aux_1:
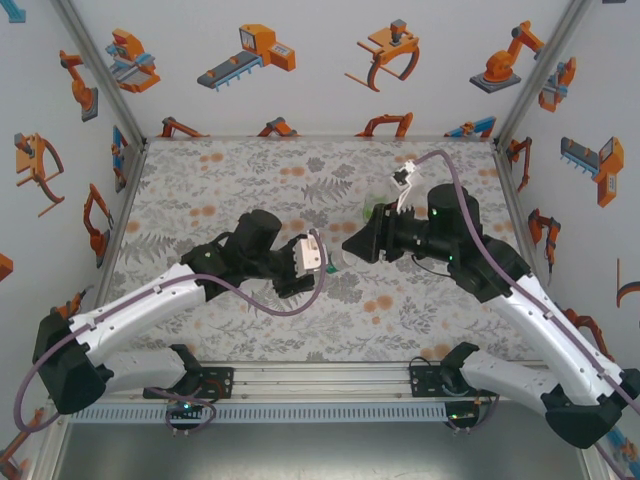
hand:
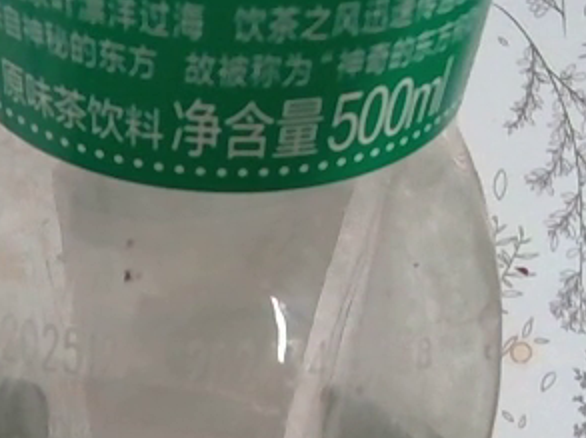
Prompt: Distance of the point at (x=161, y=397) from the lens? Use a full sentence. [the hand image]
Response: The distance from the camera to the point at (x=161, y=397) is 6.1 cm.

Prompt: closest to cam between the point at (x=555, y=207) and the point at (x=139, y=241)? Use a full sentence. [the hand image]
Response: When the point at (x=555, y=207) and the point at (x=139, y=241) are compared by distance to the camera, the closer is the point at (x=139, y=241).

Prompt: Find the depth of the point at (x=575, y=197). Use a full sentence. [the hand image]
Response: The point at (x=575, y=197) appears at a camera distance of 31.7 cm.

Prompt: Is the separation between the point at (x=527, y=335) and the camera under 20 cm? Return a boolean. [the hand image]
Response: False

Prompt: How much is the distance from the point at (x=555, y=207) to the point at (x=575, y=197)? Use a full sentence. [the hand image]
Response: The estimated distance from the point at (x=575, y=197) to the point at (x=555, y=207) is 0.8 cm.

